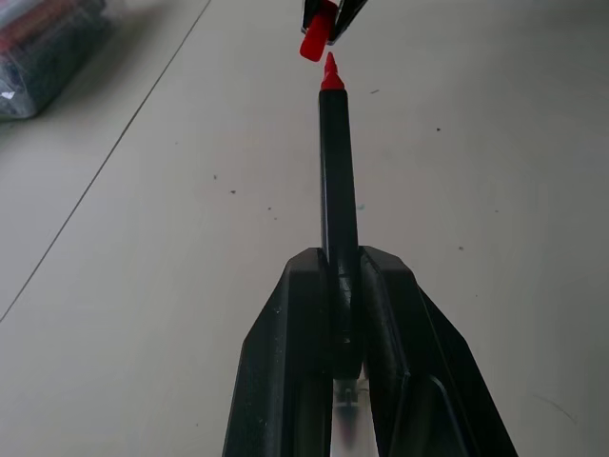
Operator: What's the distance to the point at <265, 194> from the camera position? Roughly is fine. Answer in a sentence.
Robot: It's roughly 8 inches from the lens.
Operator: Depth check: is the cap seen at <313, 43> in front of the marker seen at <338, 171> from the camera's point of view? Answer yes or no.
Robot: No.
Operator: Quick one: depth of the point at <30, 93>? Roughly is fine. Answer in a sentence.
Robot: The camera is 12 inches from the point at <30, 93>.
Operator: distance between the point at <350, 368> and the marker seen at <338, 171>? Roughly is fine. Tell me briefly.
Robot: About 2 inches.
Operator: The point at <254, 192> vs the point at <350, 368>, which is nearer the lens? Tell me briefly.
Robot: The point at <350, 368>, by the look of it.
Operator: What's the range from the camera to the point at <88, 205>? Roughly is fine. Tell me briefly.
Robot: Roughly 9 inches.
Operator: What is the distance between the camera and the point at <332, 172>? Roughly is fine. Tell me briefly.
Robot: 4 inches, roughly.
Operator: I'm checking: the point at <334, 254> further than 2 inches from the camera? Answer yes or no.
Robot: Yes.
